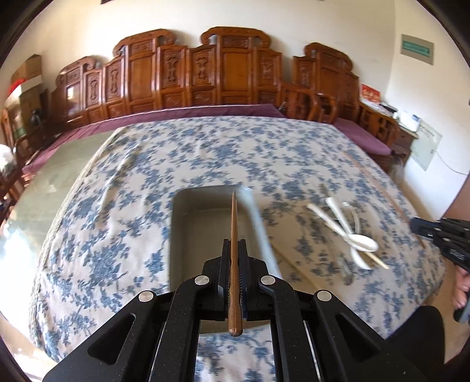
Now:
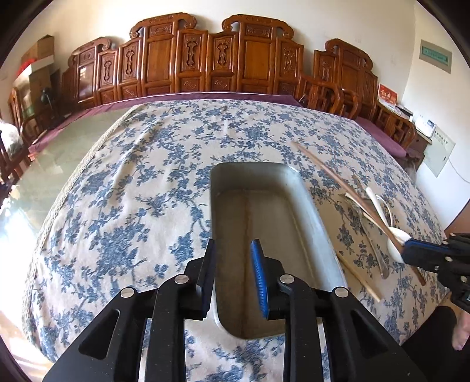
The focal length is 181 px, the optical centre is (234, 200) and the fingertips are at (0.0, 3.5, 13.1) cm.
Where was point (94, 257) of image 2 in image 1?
[87, 272]
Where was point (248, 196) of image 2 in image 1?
[212, 214]
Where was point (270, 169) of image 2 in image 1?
[228, 190]
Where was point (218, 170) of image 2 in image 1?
[181, 195]
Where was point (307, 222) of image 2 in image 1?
[258, 237]
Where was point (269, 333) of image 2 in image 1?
[219, 331]
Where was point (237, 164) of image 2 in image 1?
[197, 189]
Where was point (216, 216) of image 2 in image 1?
[182, 234]
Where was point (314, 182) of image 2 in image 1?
[277, 196]
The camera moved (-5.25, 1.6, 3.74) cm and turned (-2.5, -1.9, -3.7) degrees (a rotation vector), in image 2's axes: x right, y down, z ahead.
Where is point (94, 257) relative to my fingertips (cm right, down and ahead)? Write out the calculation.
Match in image 1: (87, 272)
Lens distortion: too large to triangulate
Depth by eye ~ 18.1 cm
Right of the camera ~ -19.1 cm
Down from the camera ~ 7.8 cm
From the fingertips = (right, down, depth) - fingertips = (-19.1, 7.8, 18.1) - (0.0, 3.5, 13.1) = (-19.1, 4.3, 5.0) cm
Is that point where the fingertips would close? no
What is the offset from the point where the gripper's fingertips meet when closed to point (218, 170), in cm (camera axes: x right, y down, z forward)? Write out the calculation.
Match in image 1: (181, 195)
Lens distortion: too large to triangulate
Depth by eye ~ 23.9 cm
Right of the camera = (x - centre x) * depth / focal length = (218 - 234) * 23.9 / 181 = -2.1 cm
Down from the camera = (y - centre y) * depth / focal length = (170 - 200) * 23.9 / 181 = -4.0 cm
From the fingertips = (right, down, depth) - fingertips = (-2.1, -4.0, 23.9) - (0.0, 3.5, 13.1) = (-2.1, -7.5, 10.8) cm
Is that point where the fingertips would close? no
